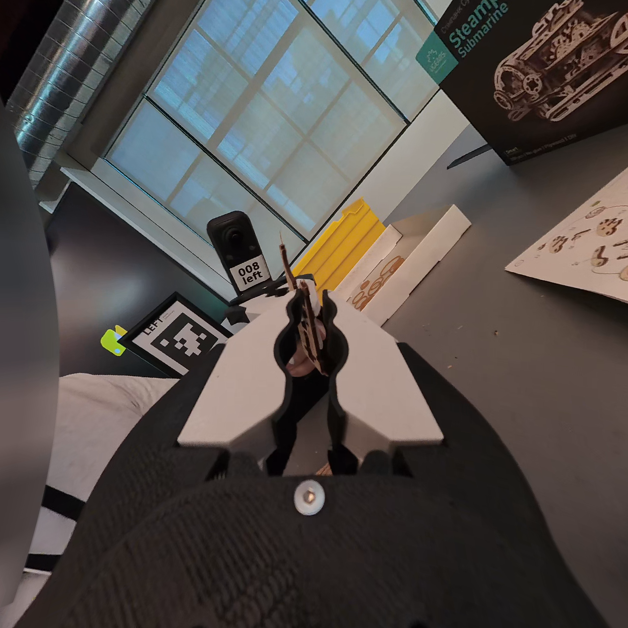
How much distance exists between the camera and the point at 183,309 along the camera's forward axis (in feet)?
3.008

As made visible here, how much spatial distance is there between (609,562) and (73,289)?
1914 millimetres

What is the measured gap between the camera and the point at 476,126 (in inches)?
12.39

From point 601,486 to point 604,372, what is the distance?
0.168ft

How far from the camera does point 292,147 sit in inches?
105.06

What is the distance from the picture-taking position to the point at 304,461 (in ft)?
0.878

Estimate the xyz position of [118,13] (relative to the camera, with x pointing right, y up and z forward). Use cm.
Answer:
(-130.0, 199.3, 175.0)

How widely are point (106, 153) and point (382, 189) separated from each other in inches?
108.00

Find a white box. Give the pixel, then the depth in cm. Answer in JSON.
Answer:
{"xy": [425, 244], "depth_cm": 30.8}

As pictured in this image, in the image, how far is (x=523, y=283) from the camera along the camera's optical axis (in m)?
0.193

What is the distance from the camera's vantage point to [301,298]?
0.133 m

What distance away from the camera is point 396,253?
450mm

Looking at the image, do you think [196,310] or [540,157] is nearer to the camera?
[540,157]

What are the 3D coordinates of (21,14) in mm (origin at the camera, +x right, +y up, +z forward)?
(-2106, 2160, 1899)

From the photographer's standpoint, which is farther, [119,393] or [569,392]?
[119,393]

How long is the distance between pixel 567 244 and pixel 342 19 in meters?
3.487

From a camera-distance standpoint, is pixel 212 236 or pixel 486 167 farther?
pixel 486 167

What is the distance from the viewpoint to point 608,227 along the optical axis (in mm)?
159
